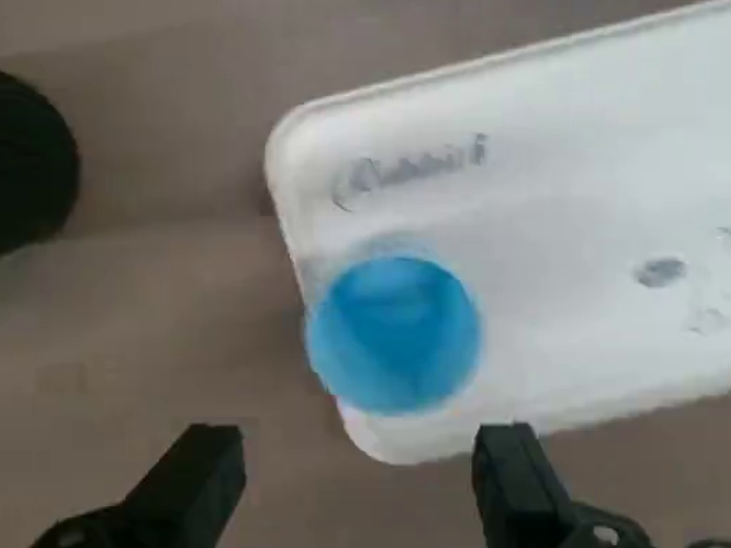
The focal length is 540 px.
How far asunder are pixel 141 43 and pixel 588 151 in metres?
0.240

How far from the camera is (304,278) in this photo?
310mm

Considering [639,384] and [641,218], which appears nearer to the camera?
[641,218]

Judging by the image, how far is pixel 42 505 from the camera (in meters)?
0.361

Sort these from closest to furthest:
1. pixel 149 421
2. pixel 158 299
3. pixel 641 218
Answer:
pixel 641 218
pixel 158 299
pixel 149 421

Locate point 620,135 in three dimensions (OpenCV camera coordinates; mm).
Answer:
(138, -75, 283)

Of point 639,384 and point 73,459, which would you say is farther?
point 73,459

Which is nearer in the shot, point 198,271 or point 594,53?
point 594,53

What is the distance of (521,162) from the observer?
0.946ft

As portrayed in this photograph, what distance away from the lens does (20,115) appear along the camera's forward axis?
0.845 ft

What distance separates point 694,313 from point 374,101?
226mm

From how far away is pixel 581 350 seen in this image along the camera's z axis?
12.64 inches

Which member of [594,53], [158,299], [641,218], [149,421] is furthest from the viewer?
[149,421]

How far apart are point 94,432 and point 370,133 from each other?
25.0 centimetres

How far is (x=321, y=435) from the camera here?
34.2 cm

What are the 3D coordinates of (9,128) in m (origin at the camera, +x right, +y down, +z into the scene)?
(-0.157, -0.064, 0.245)

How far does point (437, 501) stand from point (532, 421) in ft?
0.275

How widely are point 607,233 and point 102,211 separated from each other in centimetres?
28.2

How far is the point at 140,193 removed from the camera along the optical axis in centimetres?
30.0

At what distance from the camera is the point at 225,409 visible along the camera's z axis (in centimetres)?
33.8

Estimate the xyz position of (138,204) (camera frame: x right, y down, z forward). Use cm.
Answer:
(-12.4, -3.8, 30.2)

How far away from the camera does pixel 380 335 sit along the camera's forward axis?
0.821ft

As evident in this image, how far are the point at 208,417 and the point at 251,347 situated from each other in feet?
0.180
